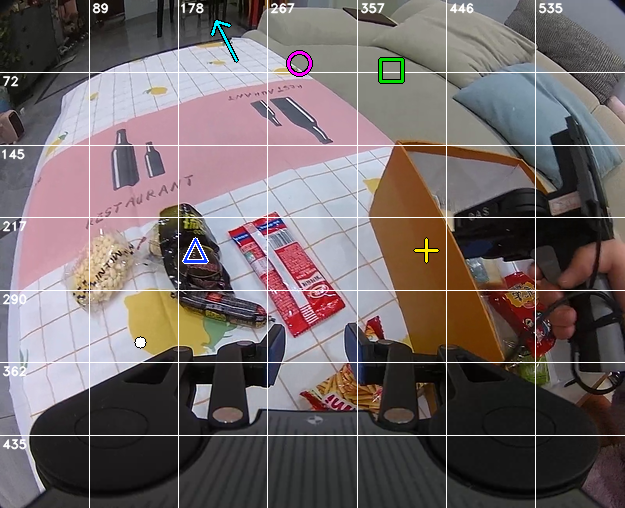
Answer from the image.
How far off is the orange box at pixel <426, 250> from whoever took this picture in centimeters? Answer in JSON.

{"result_cm": 23.8}

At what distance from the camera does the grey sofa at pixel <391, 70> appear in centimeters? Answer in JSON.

{"result_cm": 65.4}

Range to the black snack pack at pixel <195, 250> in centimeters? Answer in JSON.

{"result_cm": 25.7}

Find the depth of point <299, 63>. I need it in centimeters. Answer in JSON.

{"result_cm": 62.9}

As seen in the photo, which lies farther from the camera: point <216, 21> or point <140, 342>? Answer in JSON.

{"result": "point <216, 21>"}

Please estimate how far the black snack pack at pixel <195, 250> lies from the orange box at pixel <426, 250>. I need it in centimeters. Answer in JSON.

{"result_cm": 20.8}

